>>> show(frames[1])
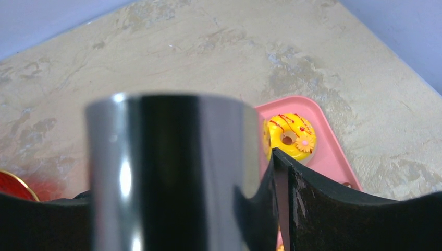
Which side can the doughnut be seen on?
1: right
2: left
1
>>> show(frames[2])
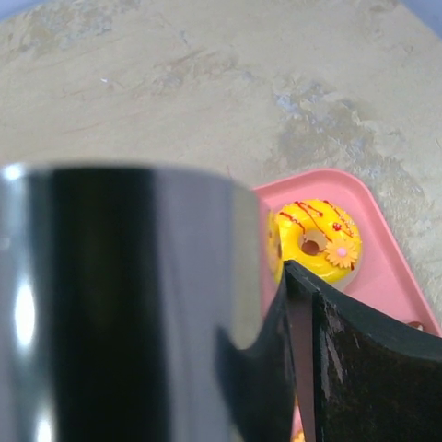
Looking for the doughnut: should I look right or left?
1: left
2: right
2
